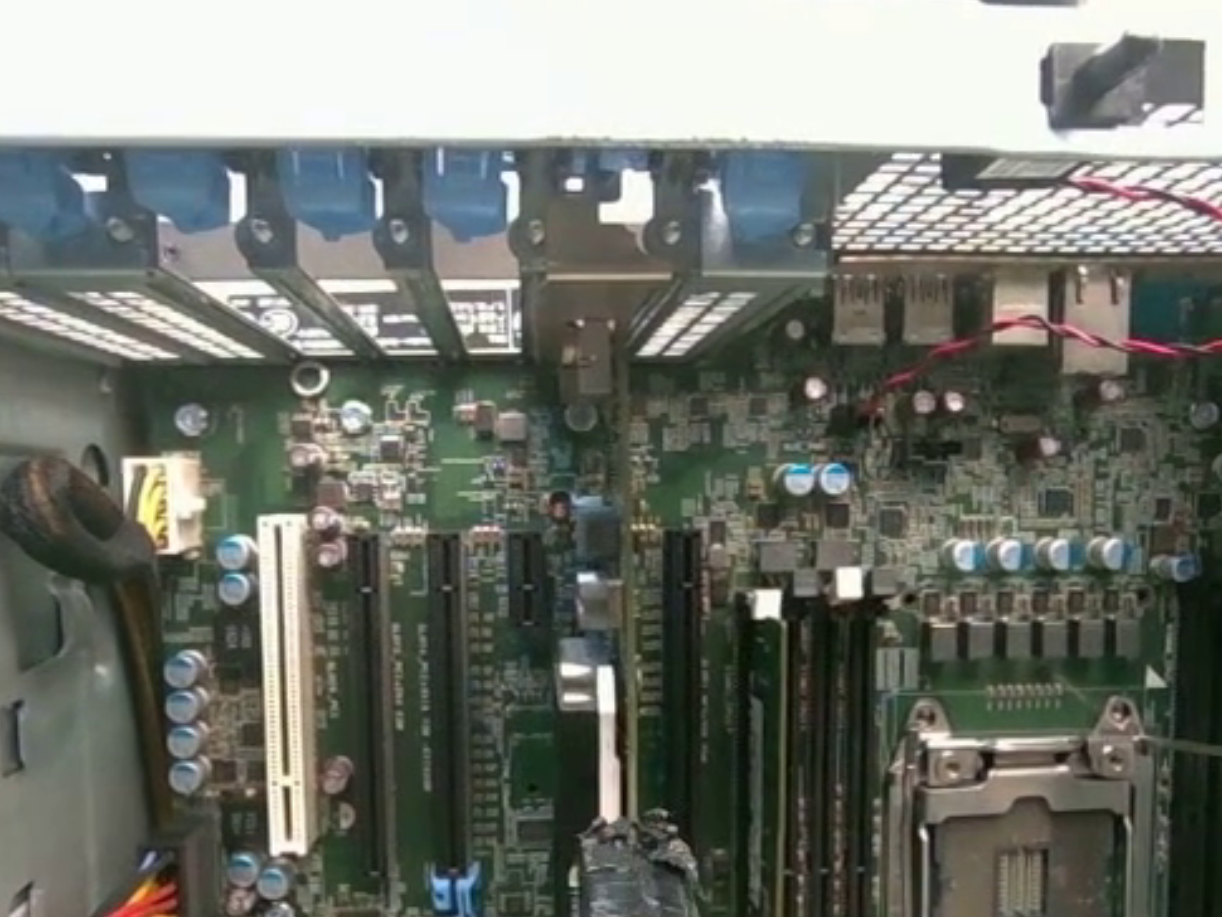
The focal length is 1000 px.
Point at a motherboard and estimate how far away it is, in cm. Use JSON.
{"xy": [875, 610], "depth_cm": 26.2}
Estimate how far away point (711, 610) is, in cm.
26.5
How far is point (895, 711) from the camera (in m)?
0.269
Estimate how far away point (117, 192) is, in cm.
14.3
